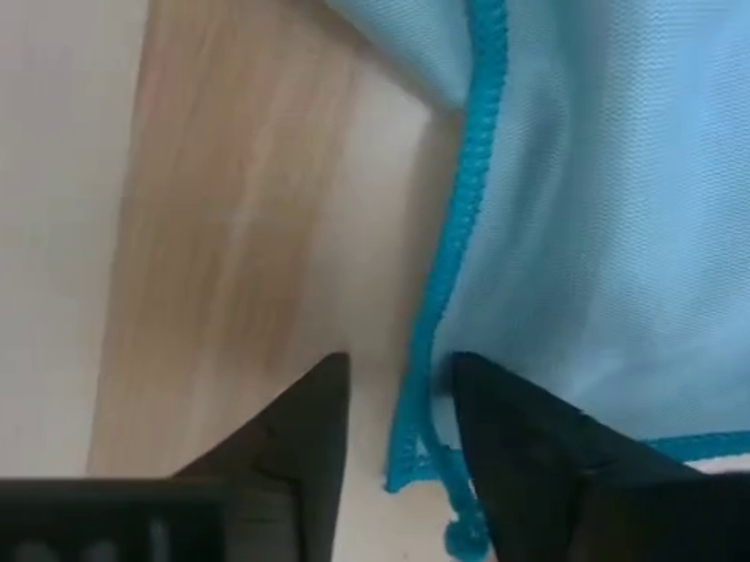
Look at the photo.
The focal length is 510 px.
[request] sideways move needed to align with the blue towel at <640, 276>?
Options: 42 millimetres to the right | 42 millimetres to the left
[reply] 42 millimetres to the right
